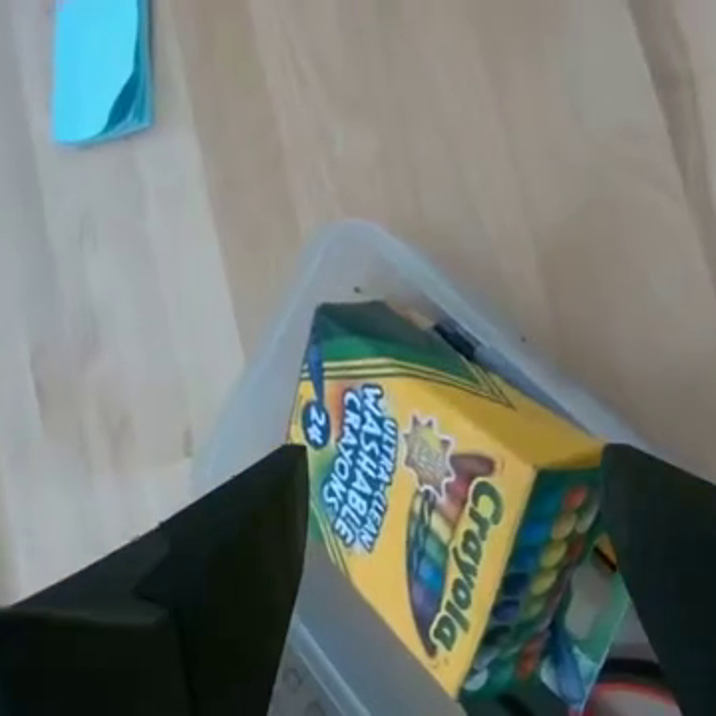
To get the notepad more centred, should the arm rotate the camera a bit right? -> No
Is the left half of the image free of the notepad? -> No
